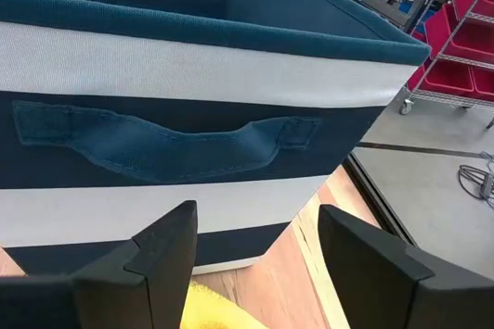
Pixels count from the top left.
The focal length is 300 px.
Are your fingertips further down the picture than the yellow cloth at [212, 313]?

No.

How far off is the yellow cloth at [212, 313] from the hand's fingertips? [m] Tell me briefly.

Straight-line range from the fingertips to the yellow cloth at [212, 313]: 0.200 metres.

